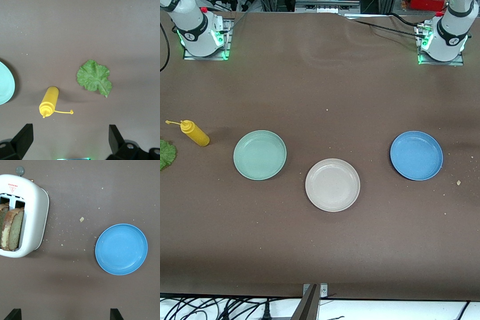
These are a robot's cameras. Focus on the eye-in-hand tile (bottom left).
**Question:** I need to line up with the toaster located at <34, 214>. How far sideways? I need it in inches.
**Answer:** 4.1 in left

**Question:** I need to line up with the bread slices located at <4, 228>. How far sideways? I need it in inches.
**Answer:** 6.1 in left

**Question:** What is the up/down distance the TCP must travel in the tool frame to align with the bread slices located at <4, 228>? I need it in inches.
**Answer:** 4.2 in up

